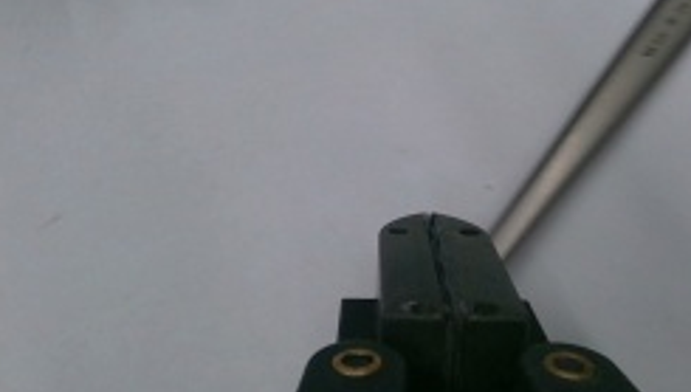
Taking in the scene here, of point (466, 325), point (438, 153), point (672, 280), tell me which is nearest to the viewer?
point (466, 325)

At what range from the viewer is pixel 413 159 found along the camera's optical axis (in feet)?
0.475

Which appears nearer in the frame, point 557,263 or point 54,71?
point 557,263

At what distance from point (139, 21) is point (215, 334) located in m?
0.094

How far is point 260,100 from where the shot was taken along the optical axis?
0.159m

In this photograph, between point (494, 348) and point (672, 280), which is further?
point (672, 280)

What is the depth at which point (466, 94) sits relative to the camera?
149 millimetres

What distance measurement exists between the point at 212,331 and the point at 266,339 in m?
0.013

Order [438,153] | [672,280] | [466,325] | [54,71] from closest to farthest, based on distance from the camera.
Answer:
[466,325]
[672,280]
[438,153]
[54,71]

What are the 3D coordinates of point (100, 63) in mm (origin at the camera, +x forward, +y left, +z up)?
(173, 68, 37)

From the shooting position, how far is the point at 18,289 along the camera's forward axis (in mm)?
151

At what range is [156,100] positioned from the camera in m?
0.165

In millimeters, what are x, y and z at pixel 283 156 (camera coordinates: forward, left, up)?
(152, 15, 10)

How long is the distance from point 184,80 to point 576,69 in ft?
0.329

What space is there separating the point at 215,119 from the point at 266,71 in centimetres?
1.8

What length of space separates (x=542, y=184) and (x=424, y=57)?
0.045m

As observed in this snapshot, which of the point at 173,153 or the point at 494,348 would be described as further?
the point at 173,153

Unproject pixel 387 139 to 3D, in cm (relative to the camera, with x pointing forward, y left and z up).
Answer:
(14.8, -1.0, 1.3)

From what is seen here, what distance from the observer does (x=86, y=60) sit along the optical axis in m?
0.175

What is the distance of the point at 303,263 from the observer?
14.0 cm

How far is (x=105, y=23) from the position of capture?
0.586ft

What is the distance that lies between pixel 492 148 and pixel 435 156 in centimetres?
1.3

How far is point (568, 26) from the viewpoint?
15.1 centimetres
